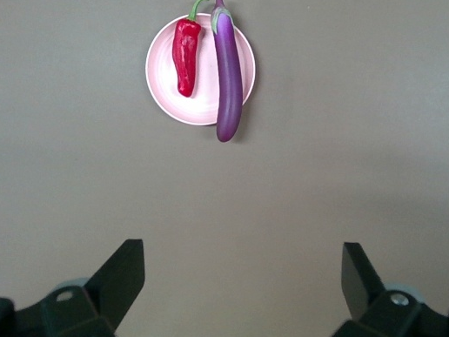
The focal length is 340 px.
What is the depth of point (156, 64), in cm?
61.5
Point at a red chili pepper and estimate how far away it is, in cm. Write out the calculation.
Position in the image: (187, 30)
Edges: (179, 91), (194, 3)
Apparent size = √((194 − 179)² + (91 − 3)²) = 89 px
Actual size ≈ 15.3 cm
Depth = focal length × actual size / apparent size = 340 × 15.3 / 89 = 58.4 cm
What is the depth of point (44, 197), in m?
0.656
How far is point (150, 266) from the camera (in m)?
0.661
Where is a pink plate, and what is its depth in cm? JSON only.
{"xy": [197, 109], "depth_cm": 62.6}
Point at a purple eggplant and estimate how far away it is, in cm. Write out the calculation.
Position in the image: (230, 109)
Edges: (224, 4), (231, 138)
Apparent size = √((231 − 224)² + (138 − 4)²) = 134 px
Actual size ≈ 22.3 cm
Depth = focal length × actual size / apparent size = 340 × 22.3 / 134 = 56.6 cm
